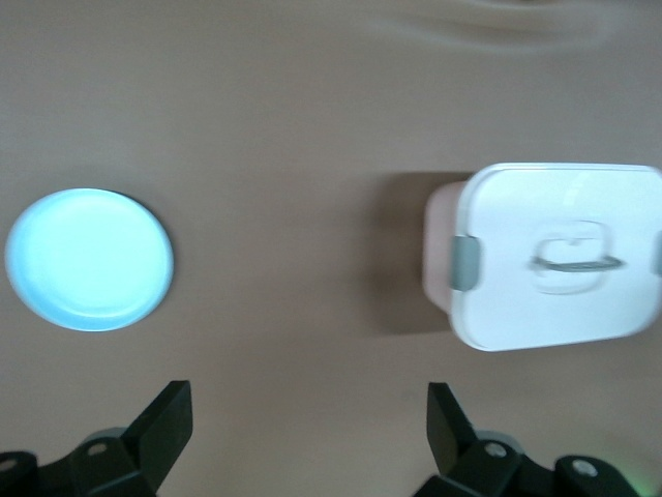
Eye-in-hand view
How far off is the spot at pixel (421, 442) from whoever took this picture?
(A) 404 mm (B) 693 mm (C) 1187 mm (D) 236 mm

B

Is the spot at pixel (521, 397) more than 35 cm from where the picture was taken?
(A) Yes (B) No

A

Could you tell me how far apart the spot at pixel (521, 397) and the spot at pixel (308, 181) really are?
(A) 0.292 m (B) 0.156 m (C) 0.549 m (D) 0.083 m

C

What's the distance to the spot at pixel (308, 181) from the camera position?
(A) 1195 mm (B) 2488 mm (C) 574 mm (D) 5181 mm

C

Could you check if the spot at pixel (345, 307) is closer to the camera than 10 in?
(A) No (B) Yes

A

